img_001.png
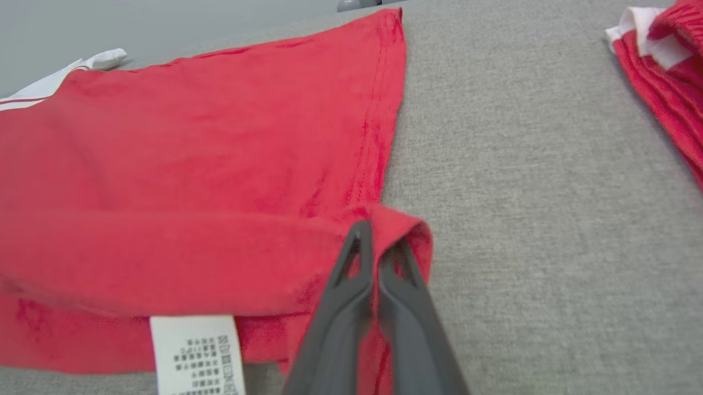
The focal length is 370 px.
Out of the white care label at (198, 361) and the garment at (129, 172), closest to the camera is the white care label.
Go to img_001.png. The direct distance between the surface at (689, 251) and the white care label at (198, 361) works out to 16.7 cm.
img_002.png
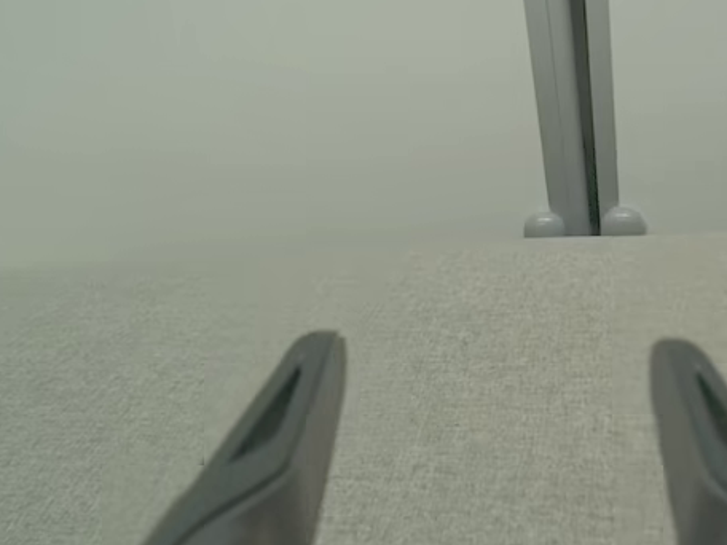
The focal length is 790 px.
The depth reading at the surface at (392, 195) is 74.3 cm.
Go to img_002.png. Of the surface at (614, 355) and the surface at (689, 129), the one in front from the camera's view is the surface at (614, 355).
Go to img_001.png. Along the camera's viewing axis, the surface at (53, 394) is 14.8 cm out.
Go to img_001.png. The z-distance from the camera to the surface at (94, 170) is 22.1 cm.
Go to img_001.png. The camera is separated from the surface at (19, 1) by 63.1 cm.
